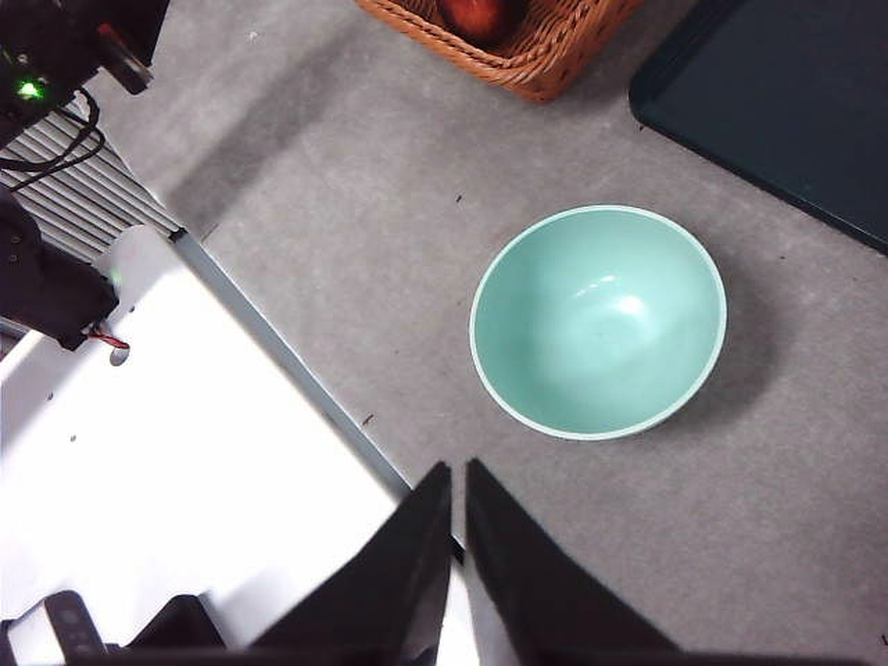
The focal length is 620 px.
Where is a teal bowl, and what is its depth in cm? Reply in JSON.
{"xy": [598, 319], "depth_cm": 34.7}
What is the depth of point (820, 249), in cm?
32.1
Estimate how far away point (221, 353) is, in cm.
44.3
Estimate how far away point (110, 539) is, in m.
0.42
